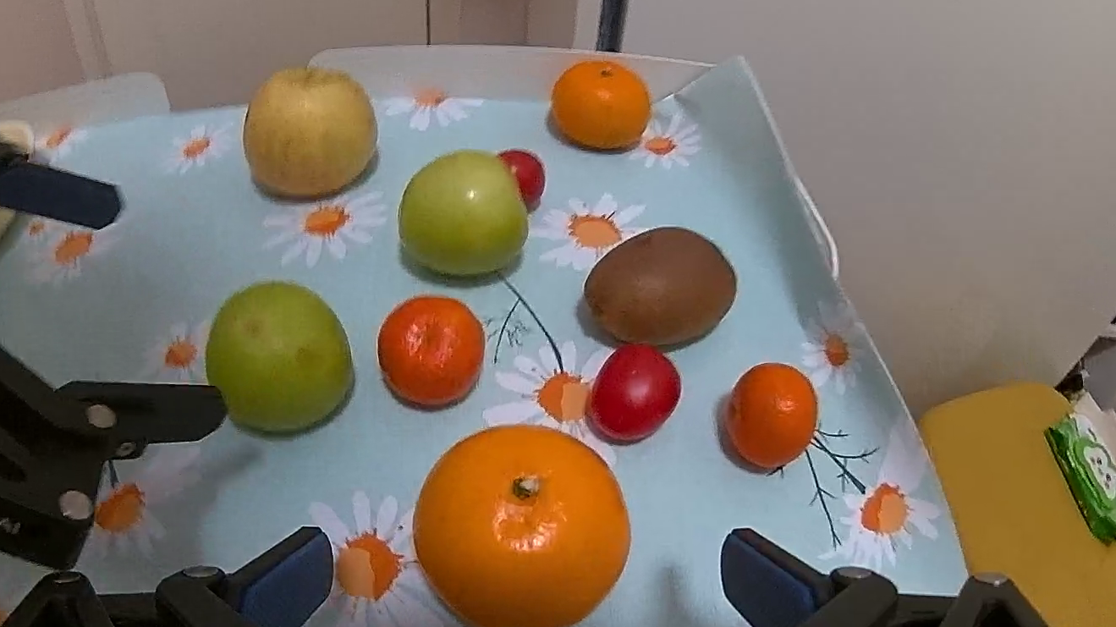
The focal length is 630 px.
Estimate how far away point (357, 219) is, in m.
0.304
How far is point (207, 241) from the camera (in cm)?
29.1
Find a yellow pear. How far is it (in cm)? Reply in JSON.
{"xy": [308, 129], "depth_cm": 27.8}
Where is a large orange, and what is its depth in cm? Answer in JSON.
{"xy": [522, 529], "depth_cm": 15.8}
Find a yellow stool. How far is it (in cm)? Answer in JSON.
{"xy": [1020, 508], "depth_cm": 58.3}
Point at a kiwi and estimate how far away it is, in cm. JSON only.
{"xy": [659, 285], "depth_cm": 23.8}
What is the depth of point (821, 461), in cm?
22.9
